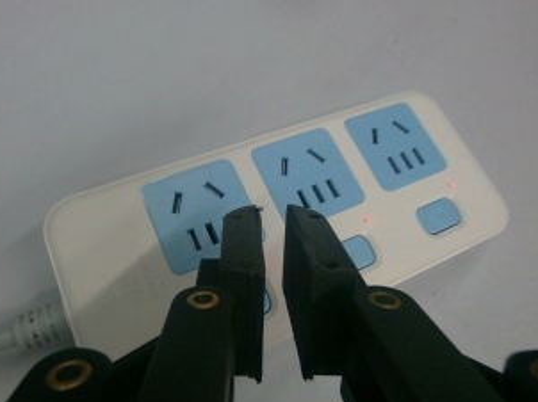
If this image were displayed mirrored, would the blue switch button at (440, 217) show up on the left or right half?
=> left
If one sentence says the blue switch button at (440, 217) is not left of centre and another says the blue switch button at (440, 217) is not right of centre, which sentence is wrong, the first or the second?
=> the second
